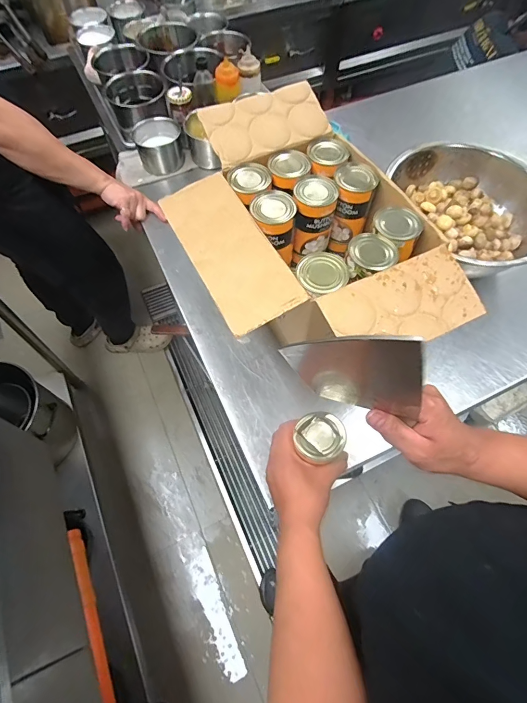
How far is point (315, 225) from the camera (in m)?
0.616
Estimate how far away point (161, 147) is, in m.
0.901
